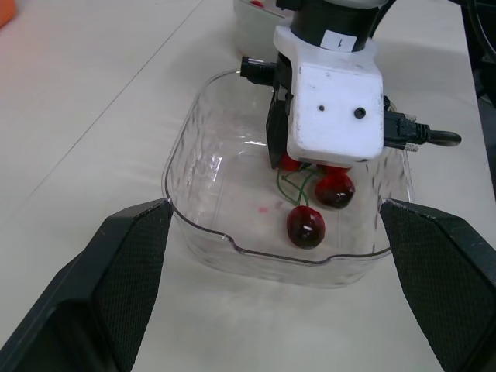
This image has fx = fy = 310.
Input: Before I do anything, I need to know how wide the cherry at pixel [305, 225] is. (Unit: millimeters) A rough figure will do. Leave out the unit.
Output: 29
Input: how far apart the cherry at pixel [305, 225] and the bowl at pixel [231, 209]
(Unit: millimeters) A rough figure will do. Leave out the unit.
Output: 65
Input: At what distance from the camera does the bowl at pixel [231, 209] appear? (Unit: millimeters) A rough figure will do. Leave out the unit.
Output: 257
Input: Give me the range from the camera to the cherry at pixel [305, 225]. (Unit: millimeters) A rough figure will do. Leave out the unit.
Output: 229
